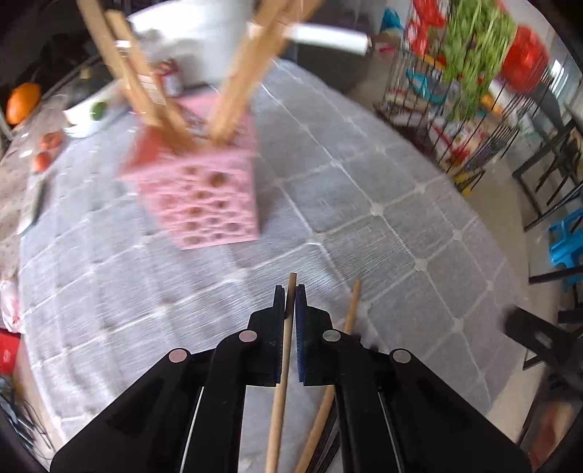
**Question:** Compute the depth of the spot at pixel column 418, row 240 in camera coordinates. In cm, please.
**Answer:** 19.6 centimetres

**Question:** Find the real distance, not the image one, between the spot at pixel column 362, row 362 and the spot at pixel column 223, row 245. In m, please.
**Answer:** 0.150 metres

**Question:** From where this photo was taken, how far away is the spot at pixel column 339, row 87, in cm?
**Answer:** 78.3 centimetres

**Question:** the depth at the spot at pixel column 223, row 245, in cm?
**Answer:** 18.5 centimetres

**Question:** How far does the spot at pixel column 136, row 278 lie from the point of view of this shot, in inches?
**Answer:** 6.4 inches

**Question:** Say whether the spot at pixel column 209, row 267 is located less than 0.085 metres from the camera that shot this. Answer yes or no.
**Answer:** No

